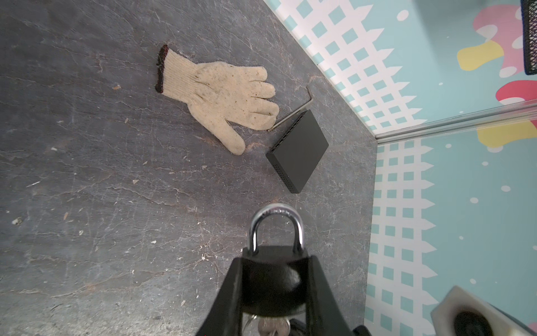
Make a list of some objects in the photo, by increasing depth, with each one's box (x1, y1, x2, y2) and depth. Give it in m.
1. white work glove: [156, 45, 279, 155]; 0.308 m
2. black rectangular box: [266, 110, 328, 193]; 0.389 m

